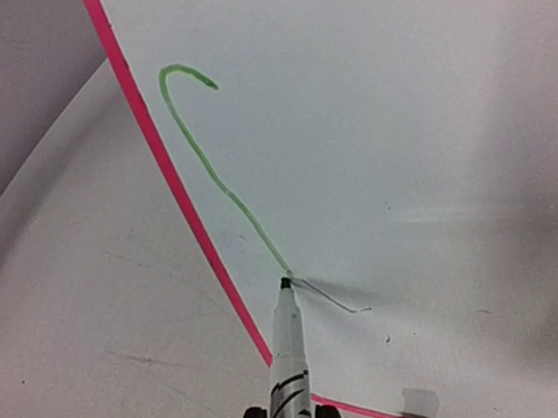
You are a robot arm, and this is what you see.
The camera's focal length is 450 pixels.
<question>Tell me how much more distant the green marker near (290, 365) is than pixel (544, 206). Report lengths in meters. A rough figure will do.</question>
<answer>0.02</answer>
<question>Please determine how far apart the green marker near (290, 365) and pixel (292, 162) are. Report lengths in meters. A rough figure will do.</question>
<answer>0.05</answer>
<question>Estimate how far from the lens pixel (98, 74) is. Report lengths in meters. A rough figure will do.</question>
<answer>0.52</answer>
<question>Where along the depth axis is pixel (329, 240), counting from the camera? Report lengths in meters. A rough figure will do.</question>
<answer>0.13</answer>
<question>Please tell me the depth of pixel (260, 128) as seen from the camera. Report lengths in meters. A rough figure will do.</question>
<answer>0.11</answer>
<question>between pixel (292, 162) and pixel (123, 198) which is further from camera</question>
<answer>pixel (123, 198)</answer>
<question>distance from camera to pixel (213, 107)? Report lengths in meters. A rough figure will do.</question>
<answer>0.11</answer>
